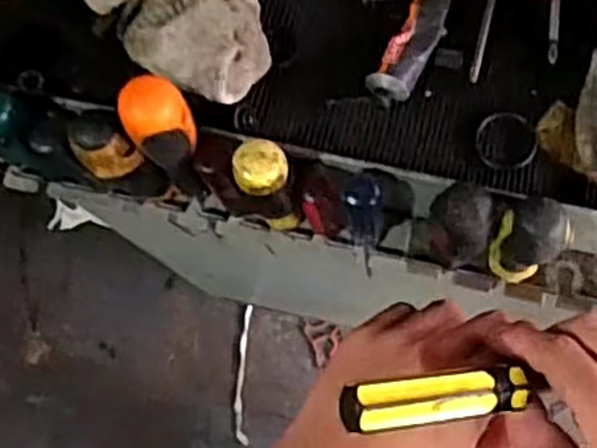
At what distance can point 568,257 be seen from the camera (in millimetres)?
482

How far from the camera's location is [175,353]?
4.708 feet

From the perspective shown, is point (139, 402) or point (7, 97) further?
point (139, 402)

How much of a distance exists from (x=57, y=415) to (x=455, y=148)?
46.07 inches

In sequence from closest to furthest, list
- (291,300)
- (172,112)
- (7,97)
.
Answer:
(172,112) → (7,97) → (291,300)

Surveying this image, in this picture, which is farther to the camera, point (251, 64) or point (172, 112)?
point (251, 64)

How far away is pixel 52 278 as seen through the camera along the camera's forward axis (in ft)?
4.86

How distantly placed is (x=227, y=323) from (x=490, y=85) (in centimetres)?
102.7

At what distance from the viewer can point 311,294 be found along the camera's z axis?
4.598ft

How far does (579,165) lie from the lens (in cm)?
43.0

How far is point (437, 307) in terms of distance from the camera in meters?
0.42

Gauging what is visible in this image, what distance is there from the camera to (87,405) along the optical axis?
1442mm

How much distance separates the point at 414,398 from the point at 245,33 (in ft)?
0.73

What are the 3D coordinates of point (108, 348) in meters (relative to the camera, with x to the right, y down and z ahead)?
(-0.318, 0.211, 1.452)

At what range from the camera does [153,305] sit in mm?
1451

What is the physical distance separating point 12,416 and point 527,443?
126.0cm

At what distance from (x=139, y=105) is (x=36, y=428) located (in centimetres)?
117.6

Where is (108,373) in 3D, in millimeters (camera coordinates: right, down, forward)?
(-317, 252, 1447)

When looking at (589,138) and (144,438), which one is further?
(144,438)

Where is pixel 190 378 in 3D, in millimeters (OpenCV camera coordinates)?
(-178, 259, 1419)

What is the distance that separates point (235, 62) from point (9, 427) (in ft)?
3.87

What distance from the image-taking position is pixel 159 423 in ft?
4.64

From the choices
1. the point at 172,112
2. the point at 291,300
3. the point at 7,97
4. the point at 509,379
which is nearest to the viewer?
the point at 509,379
